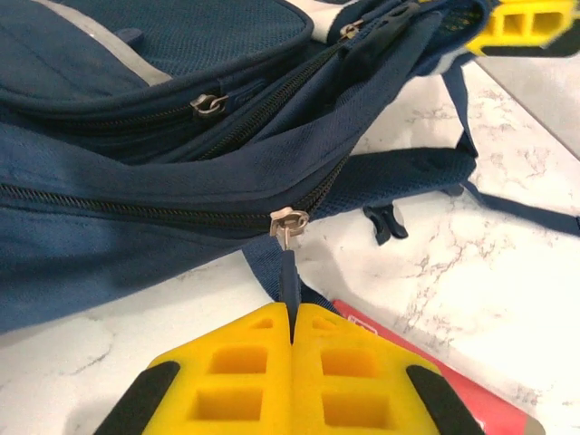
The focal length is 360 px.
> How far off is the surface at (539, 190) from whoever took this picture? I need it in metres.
Around 0.378 metres.
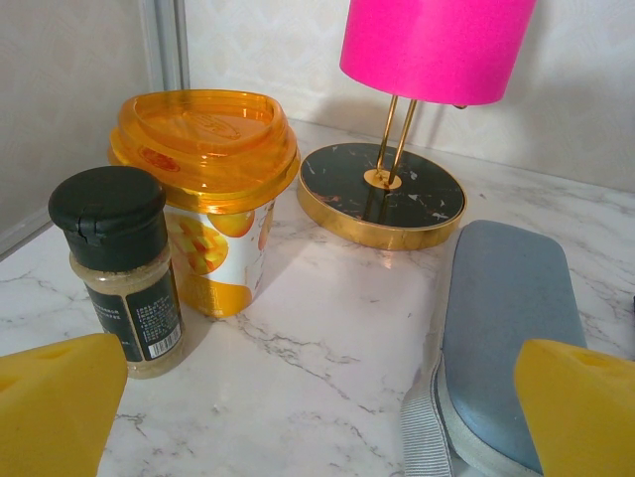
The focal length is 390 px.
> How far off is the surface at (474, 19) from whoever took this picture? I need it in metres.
Around 0.146 metres.
